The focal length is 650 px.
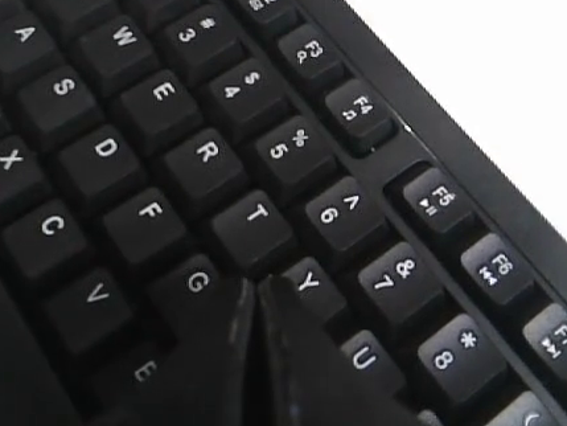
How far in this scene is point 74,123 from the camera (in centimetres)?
14.8

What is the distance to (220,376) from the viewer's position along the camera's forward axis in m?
0.08

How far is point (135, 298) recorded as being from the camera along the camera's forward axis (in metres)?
0.14

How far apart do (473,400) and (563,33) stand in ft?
0.40

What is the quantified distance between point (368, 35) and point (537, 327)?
0.08 m

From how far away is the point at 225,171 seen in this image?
147 millimetres

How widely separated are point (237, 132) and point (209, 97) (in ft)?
0.04

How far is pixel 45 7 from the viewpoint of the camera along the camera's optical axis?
15.8cm

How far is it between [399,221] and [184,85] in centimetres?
6.0

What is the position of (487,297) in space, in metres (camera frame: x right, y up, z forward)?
(0.043, -0.018, 0.142)

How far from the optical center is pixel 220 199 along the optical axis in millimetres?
146

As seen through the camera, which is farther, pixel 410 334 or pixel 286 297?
pixel 410 334

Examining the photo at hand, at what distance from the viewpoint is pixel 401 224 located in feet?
0.49

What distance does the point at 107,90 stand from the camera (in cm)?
15.2

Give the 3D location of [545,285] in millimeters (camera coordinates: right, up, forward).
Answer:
(56, -15, 147)

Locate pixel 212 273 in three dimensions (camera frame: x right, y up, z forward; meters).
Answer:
(-0.015, -0.013, 0.140)

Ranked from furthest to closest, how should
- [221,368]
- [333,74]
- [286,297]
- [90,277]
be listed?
[333,74], [90,277], [286,297], [221,368]

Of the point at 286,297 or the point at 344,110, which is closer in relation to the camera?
the point at 286,297

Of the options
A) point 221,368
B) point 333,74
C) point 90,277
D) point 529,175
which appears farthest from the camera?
point 529,175

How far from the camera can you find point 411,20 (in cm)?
19.4

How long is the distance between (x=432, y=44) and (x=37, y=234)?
123mm

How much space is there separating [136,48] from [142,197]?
0.127ft

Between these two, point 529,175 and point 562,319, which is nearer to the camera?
point 562,319
